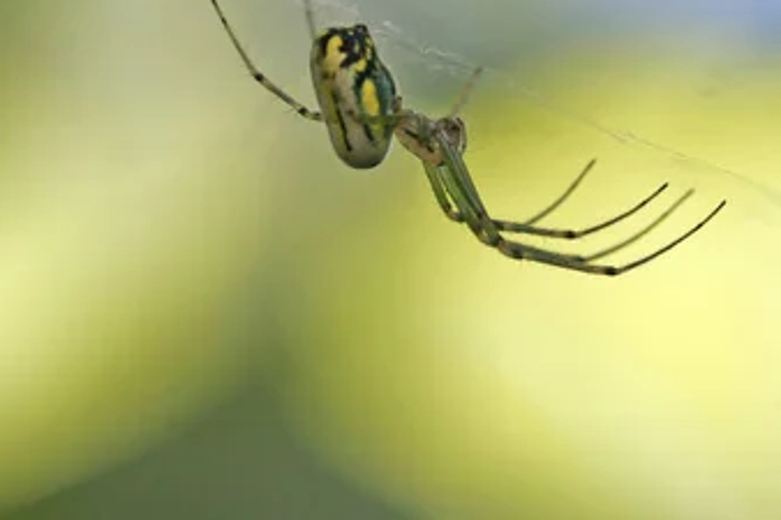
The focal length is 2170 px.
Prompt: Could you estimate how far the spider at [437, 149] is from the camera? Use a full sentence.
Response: The z-distance from the camera to the spider at [437, 149] is 2.8 in.

